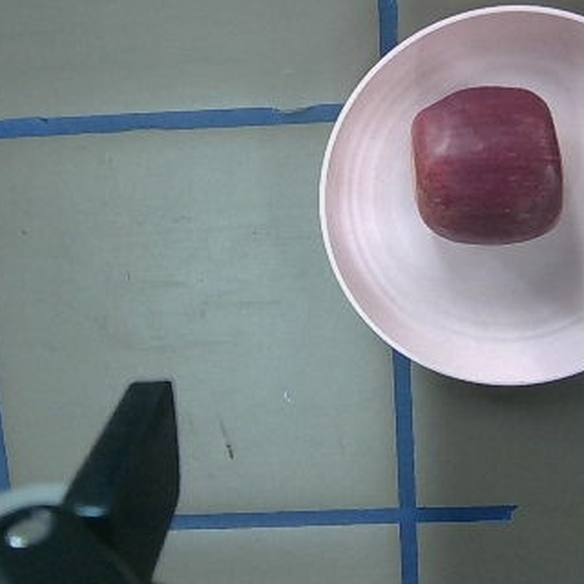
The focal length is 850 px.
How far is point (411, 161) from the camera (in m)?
0.452
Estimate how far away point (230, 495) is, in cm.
50.3
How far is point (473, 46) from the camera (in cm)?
43.3
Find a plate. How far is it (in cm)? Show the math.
Position in the image: (539, 311)
Endpoints: (513, 6), (513, 384)
Span in the image = 384 - 6 = 378 px
Actual span: about 19.7 cm
Distance from the camera = focal length * actual span / span in the image = 850 * 19.7 / 378 = 44.3 cm
